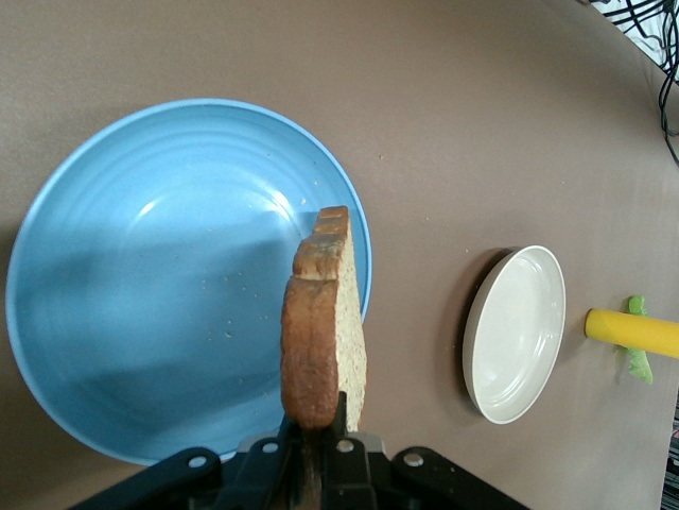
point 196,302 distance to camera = 23.4 cm.
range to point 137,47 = 20.5 cm.
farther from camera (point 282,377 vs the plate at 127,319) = The plate at 127,319.
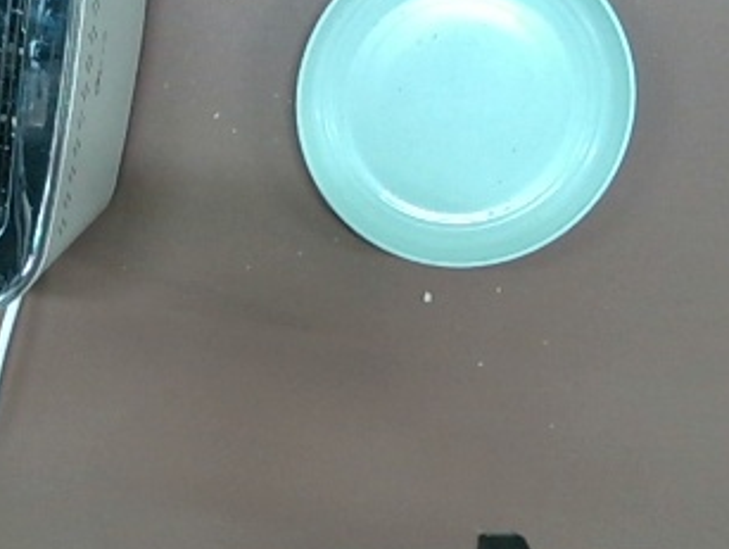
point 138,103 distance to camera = 55.6 cm.
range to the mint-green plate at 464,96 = 56.2 cm.
